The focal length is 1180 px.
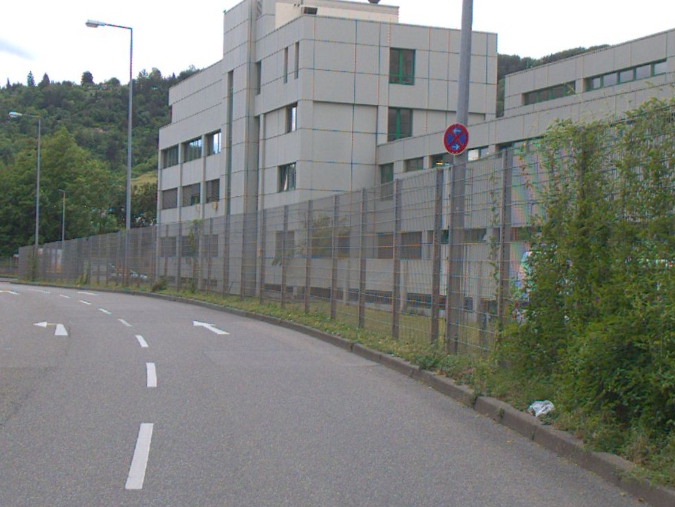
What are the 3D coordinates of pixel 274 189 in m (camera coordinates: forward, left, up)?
(77.13, 4.09, 3.93)

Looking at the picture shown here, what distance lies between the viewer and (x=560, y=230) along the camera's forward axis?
38.5 feet

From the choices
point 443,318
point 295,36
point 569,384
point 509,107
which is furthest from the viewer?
point 295,36

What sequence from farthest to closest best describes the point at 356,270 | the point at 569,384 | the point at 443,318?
1. the point at 356,270
2. the point at 443,318
3. the point at 569,384

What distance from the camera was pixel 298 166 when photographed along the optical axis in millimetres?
72496

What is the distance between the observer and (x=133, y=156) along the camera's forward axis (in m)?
53.1

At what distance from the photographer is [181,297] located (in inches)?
1622

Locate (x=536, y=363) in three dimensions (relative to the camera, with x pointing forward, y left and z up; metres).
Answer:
(12.53, -2.08, -1.09)

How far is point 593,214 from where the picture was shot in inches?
432

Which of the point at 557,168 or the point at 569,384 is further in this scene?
the point at 557,168

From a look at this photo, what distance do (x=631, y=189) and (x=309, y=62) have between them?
63.2m

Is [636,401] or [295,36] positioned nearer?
[636,401]

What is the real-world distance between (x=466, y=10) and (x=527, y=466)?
8901 mm

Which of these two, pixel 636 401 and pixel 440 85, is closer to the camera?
pixel 636 401

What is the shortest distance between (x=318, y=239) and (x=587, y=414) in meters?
16.5

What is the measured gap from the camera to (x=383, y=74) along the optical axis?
74062 millimetres

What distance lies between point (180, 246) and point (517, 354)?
103ft

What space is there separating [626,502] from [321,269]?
1794cm

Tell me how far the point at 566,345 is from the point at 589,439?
7.28 ft

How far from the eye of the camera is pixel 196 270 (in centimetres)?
4096

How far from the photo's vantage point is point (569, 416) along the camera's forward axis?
32.5 feet

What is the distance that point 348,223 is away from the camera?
2315 cm

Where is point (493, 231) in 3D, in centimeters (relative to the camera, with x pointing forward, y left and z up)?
(1427, -186, 26)
